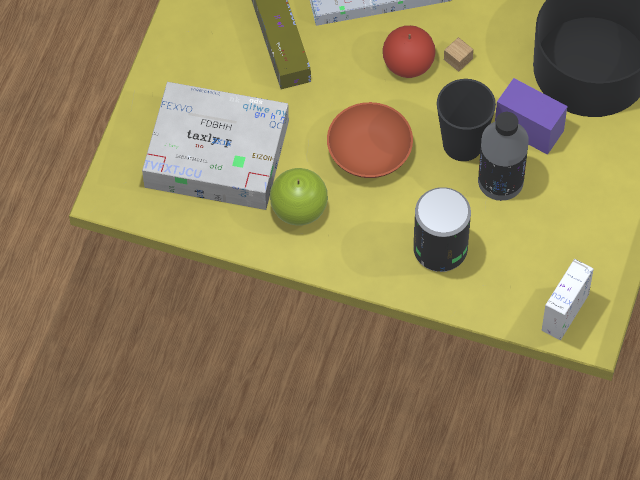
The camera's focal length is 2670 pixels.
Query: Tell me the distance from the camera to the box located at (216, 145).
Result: The camera is 3.64 m from the box located at (216, 145).
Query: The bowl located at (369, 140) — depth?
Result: Depth: 3.70 m.
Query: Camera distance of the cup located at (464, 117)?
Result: Estimated at 3.69 m.
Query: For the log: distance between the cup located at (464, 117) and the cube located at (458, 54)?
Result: Somewhere around 0.10 m.
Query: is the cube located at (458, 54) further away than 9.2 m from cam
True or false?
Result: false
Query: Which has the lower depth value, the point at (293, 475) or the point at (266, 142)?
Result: The closer one is the point at (266, 142).
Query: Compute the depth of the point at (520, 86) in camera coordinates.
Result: 3.66 m.
